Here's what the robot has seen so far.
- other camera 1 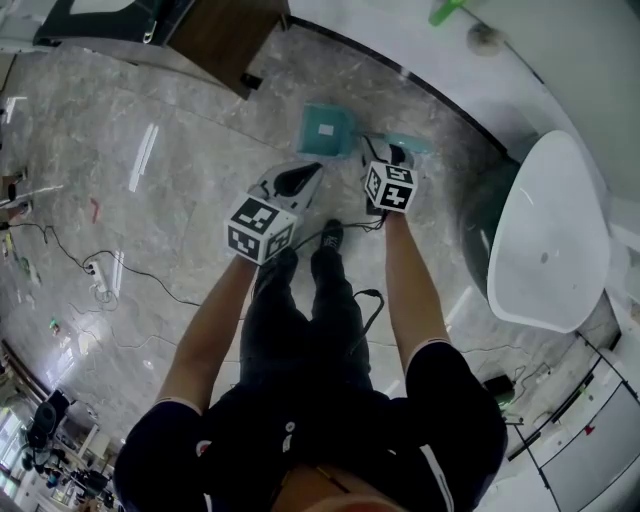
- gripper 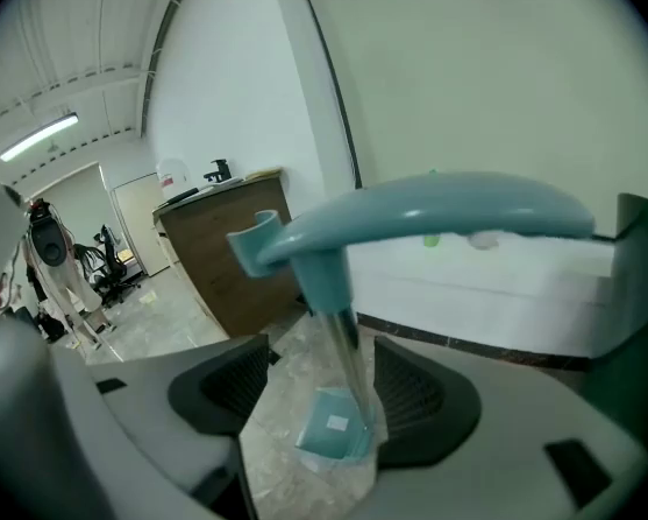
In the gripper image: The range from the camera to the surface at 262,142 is 643 millimetres.
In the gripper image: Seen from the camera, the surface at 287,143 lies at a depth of 583 millimetres.
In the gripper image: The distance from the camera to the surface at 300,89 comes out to 427 millimetres.
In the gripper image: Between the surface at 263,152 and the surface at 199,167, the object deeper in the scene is the surface at 199,167.
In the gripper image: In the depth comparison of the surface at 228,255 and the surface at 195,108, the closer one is the surface at 228,255.
